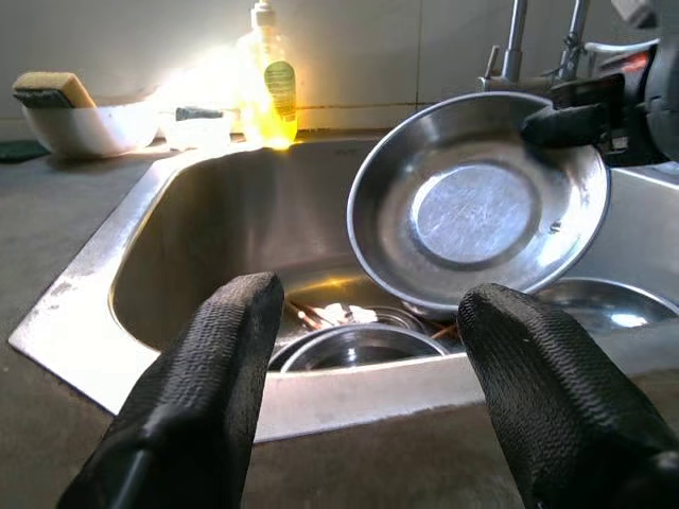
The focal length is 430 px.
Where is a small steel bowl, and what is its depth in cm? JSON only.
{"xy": [347, 345], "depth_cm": 44.2}
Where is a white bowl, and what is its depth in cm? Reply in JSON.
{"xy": [104, 132], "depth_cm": 47.4}
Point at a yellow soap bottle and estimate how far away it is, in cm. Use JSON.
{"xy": [267, 89], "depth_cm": 52.7}
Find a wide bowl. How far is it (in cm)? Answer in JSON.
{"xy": [458, 206], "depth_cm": 32.6}
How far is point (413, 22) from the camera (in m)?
0.601
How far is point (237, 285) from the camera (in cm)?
9.0
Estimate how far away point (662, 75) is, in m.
0.203
